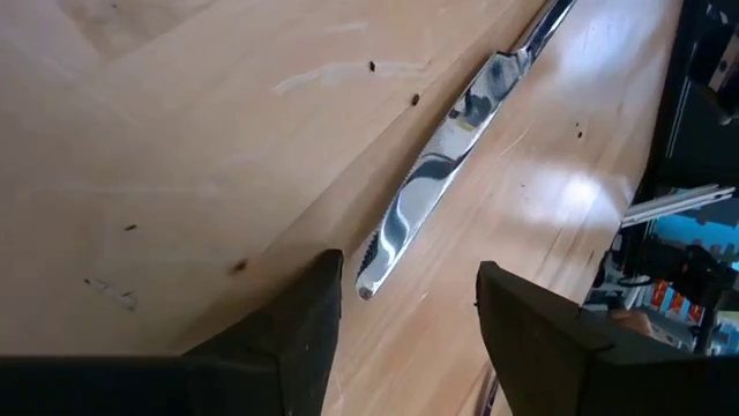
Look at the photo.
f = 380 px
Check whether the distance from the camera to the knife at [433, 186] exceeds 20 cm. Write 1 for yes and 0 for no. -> 0
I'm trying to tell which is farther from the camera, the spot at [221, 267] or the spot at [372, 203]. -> the spot at [372, 203]
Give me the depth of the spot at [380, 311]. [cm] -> 13.5 cm
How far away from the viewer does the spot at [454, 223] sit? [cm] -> 15.8 cm
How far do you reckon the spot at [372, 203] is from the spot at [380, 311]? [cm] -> 4.2 cm
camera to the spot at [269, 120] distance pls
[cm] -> 8.4 cm
